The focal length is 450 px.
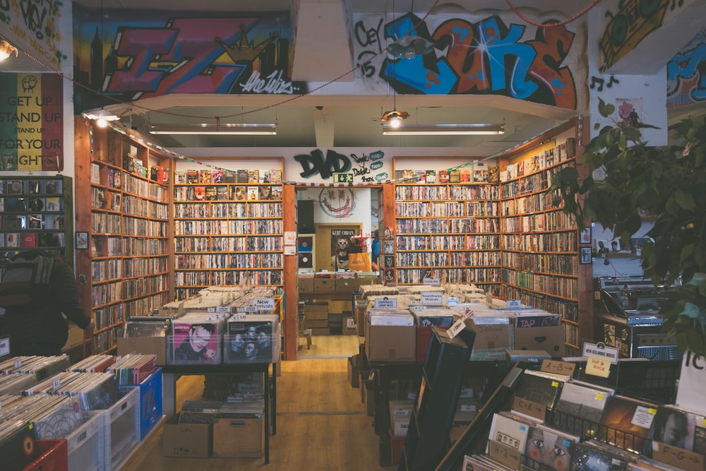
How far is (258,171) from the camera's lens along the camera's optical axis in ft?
23.0

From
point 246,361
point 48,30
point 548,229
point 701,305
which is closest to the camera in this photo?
point 701,305

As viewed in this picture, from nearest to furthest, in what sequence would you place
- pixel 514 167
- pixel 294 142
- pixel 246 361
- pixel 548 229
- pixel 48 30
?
1. pixel 246 361
2. pixel 48 30
3. pixel 548 229
4. pixel 514 167
5. pixel 294 142

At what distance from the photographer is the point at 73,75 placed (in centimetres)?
462

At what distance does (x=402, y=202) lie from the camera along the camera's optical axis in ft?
23.9

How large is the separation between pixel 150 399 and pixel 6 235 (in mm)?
3275

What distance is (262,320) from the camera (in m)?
3.34

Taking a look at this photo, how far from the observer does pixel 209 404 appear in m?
3.69

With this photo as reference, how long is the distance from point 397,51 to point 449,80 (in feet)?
5.06

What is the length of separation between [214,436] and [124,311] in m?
3.01

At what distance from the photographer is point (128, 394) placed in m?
2.05

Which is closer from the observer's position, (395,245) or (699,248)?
(699,248)

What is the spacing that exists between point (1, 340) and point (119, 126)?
3.70m

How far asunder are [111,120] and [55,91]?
572mm

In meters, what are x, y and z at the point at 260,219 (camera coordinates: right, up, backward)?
(-1.46, 0.26, -7.10)

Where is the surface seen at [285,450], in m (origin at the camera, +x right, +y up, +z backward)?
(-0.53, -1.69, -3.54)

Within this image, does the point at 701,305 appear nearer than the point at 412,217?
Yes

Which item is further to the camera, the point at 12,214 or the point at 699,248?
the point at 12,214

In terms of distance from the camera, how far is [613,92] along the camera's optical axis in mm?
4785

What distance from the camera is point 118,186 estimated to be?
18.3 feet

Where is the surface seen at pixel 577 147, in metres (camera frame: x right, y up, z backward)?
(2.41, 0.95, -4.80)

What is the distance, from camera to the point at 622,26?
4.36 m

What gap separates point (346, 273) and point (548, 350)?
4.91 metres
